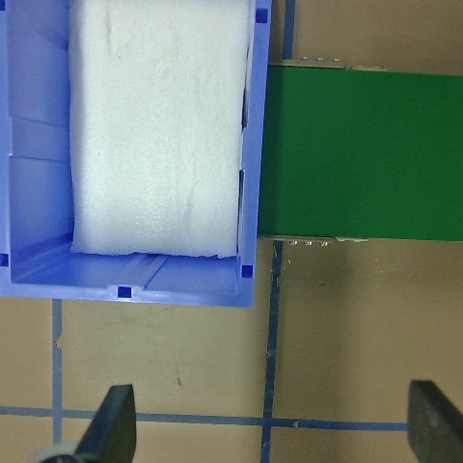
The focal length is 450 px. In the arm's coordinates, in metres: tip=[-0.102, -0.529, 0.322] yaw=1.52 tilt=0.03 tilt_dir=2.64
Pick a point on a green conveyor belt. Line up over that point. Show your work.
Green conveyor belt: at (375, 154)
Where the gripper would land: (248, 285)
Error right in the image ≈ 0.119 m
Error up in the image ≈ 0.103 m
Image right, in the arm's axes = (cos(yaw), sin(yaw)) = (cos(1.52), sin(1.52)) = (0.051, 0.999)
Image up, in the arm's axes = (-sin(yaw), cos(yaw)) = (-0.999, 0.051)
Move = error right × image right + error up × image up = 0.119 × (0.051, 0.999) + 0.103 × (-0.999, 0.051) = (-0.097, 0.124) m
Target = tip + move = (-0.102, -0.529) + (-0.097, 0.124) = (-0.199, -0.405) m
Distance to move = √((-0.097)² + 0.124²) = 0.157 m
Lined up already (within 0.02 m)? 0.157 ≥ 0.02, so no
